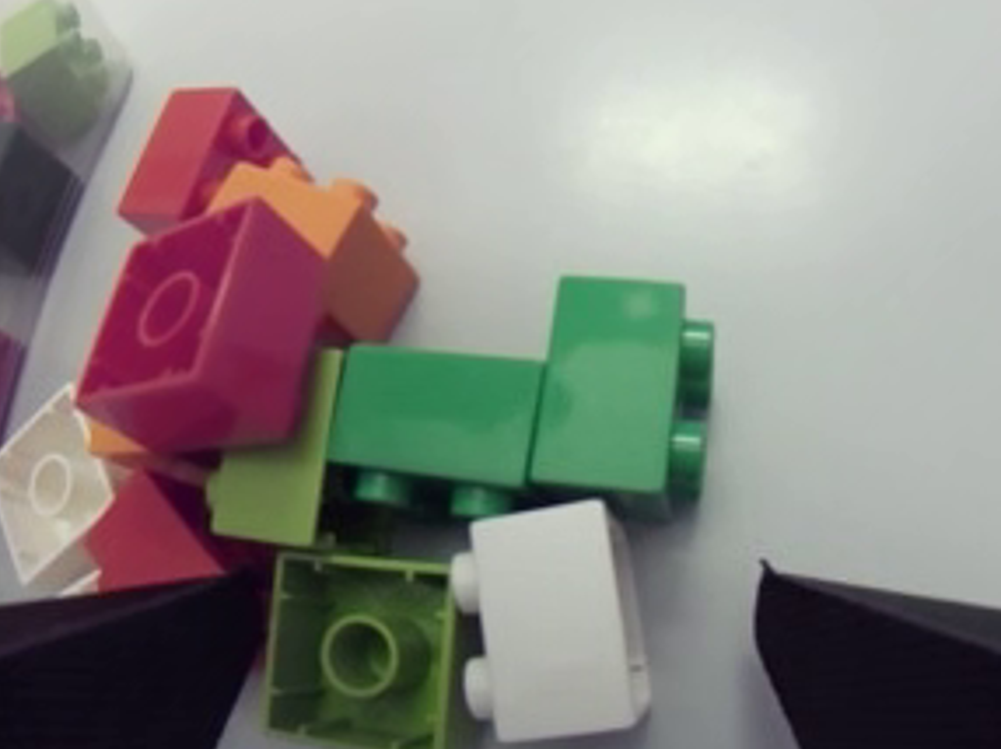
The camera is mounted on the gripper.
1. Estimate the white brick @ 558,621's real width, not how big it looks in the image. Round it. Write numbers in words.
Two centimetres
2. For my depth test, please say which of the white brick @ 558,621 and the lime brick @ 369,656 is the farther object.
The lime brick
